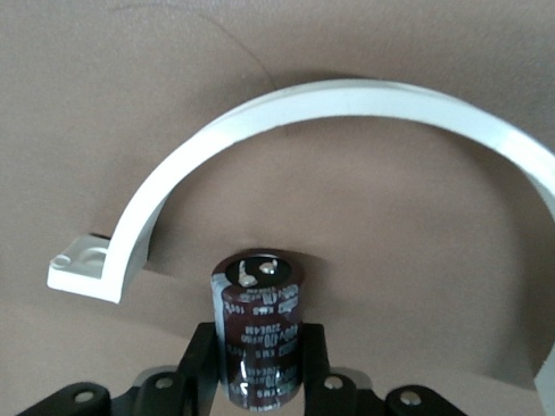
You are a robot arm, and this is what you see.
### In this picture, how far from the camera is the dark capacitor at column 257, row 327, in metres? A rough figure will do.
0.14 metres.

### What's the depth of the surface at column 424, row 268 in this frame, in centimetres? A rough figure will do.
15 centimetres.

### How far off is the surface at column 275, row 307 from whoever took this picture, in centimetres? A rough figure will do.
13 centimetres.

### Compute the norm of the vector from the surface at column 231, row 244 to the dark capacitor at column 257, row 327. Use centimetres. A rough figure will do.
3 centimetres.

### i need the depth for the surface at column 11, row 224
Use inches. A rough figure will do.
7 inches.

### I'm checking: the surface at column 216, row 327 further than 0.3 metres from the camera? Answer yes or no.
No.

